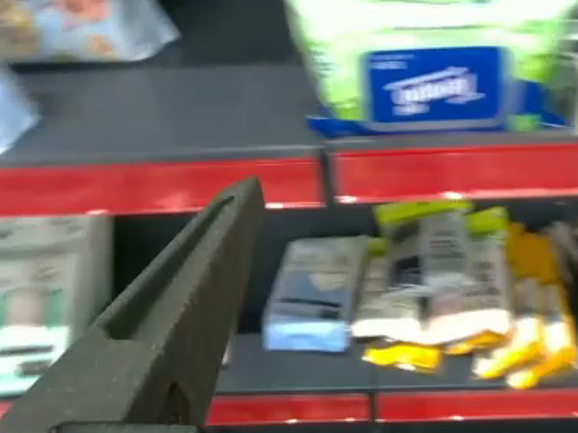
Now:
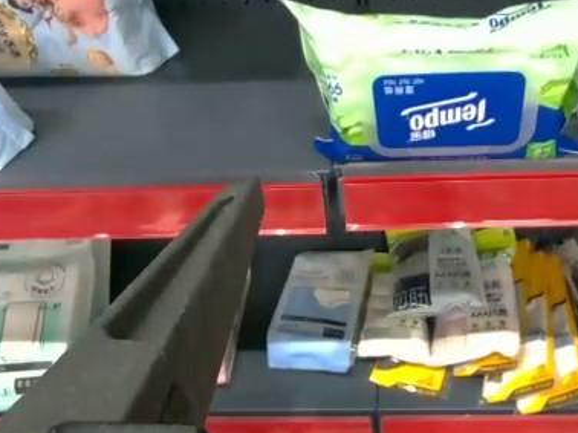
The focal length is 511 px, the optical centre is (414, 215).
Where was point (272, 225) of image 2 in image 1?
[269, 199]
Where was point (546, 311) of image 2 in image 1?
[536, 291]
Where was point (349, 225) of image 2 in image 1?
[342, 197]
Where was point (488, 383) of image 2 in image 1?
[481, 360]
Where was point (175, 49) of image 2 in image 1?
[174, 35]
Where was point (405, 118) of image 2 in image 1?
[392, 92]
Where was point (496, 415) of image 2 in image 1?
[490, 390]
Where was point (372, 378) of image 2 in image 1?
[368, 358]
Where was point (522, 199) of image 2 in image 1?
[506, 171]
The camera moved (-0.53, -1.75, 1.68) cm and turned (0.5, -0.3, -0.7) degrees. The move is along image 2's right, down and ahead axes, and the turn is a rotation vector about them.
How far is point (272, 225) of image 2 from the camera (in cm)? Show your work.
Match in image 1: (269, 199)
Lens distortion: small
Without the rotation = (269, 199) rotated by (-0.5, 0.3, 0.7) degrees = (272, 202)
Disparity in y = 202 - 225 = -23 px
Pixels from centre = 202 - 215 = -13 px
Depth = (focal length · move down - pixels from centre · move ahead) / disparity = (511 · (-1.75) - (-13) · 1.68) / (-23) = (-894.25 - (-21.84)) / (-23) = -872.41 / (-23) = 37.9 cm
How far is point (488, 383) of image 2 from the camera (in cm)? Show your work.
Match in image 1: (481, 360)
Lens distortion: small
Without the rotation = (481, 360) rotated by (-0.5, 0.3, 0.7) degrees = (482, 366)
Disparity in y = 366 - 383 = -17 px
Pixels from centre = 366 - 215 = 151 px
Depth = (focal length · move down - pixels from centre · move ahead) / disparity = (511 · (-1.75) - 151 · 1.68) / (-17) = (-894.25 - 253.68) / (-17) = -1147.93 / (-17) = 67.5 cm
